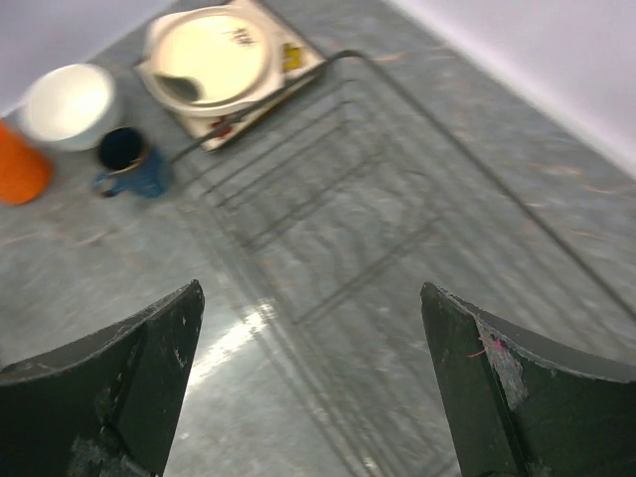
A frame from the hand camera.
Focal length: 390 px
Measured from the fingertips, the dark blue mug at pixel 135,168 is 0.362 metres away.
